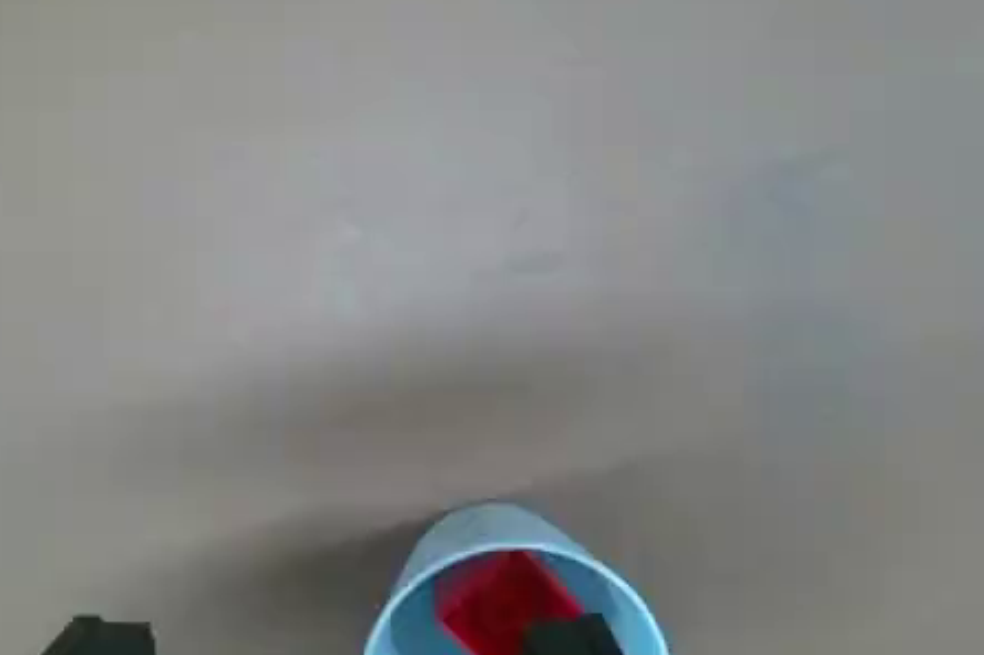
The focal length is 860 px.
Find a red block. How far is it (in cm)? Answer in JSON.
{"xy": [493, 611], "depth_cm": 23.0}
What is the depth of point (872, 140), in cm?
27.6
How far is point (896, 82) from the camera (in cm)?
27.5
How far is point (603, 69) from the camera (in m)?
0.28
